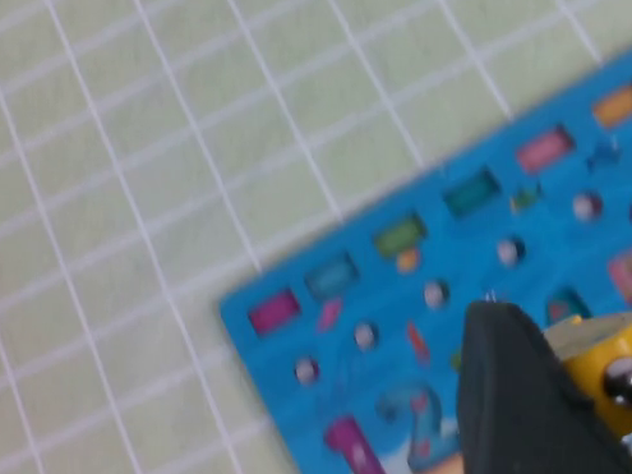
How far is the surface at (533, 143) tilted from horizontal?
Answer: 1 degree
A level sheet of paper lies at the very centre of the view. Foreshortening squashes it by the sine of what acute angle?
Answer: 71 degrees
